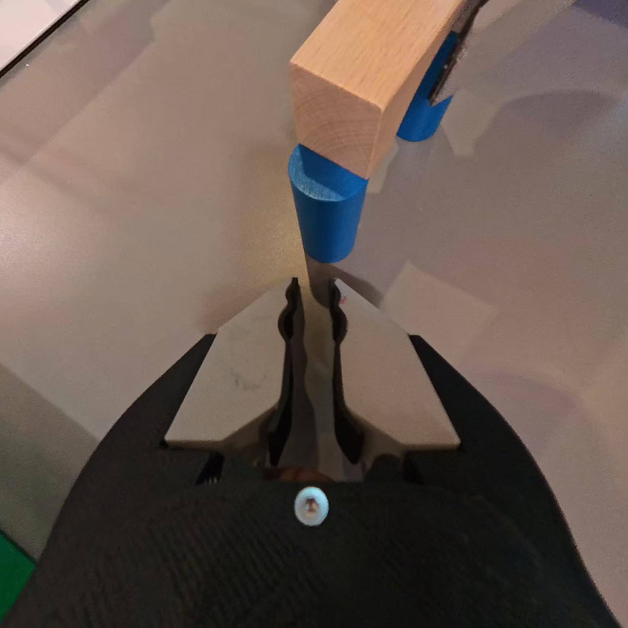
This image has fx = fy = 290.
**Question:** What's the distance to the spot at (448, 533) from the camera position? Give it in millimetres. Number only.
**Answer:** 48

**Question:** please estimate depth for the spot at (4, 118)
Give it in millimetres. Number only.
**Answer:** 181

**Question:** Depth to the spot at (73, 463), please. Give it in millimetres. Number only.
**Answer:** 145

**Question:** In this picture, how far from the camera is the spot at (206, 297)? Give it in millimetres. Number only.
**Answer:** 157

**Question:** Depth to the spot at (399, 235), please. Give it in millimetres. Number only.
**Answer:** 159

